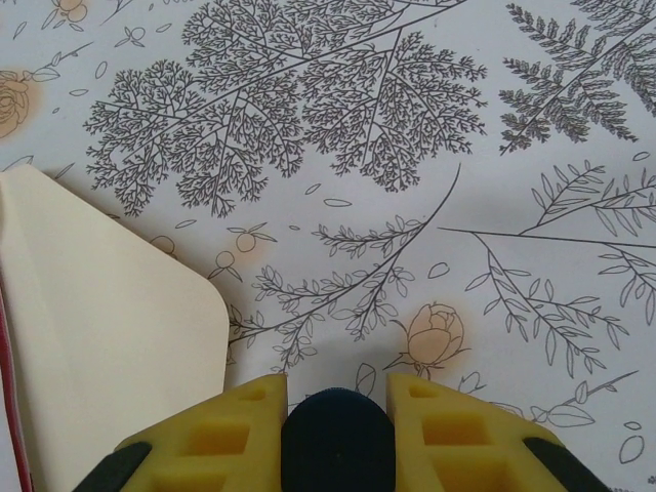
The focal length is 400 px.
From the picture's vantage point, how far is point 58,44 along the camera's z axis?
160 millimetres

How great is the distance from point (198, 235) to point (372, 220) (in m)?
0.059

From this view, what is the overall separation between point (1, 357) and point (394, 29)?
175 mm

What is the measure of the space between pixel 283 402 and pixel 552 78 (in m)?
0.130

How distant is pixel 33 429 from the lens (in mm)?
131

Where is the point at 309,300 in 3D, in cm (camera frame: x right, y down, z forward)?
(-0.7, 1.8, 12.8)

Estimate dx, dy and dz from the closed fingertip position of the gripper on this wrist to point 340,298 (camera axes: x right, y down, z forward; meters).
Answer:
(0.002, -0.019, 0.033)

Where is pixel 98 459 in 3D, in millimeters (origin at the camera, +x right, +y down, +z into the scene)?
(-74, 68, 126)

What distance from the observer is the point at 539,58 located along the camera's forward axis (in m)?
0.132

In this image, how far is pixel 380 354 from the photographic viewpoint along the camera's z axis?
0.122m

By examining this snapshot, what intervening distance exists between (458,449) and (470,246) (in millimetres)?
74

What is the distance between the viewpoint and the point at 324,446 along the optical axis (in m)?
0.080

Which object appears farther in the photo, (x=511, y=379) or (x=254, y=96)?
(x=254, y=96)

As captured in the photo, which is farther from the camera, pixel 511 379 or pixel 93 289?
pixel 93 289

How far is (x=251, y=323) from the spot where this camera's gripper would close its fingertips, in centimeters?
4.6

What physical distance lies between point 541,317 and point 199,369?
106mm

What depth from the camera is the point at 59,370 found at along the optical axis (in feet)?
0.439

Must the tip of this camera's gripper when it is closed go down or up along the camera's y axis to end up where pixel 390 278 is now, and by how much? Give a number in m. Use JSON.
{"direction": "up", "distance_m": 0.025}

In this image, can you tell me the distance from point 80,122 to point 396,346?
0.143 metres

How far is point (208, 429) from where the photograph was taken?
0.233ft

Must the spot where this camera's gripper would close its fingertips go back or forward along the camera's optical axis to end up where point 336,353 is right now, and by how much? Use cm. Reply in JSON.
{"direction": "forward", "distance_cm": 3.0}

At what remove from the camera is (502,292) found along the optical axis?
120 mm

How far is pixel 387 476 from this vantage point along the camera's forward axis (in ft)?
0.255

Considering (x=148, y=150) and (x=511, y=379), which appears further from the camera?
(x=148, y=150)

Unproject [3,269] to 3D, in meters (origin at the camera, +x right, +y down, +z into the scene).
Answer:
(-0.119, 0.008, 0.143)
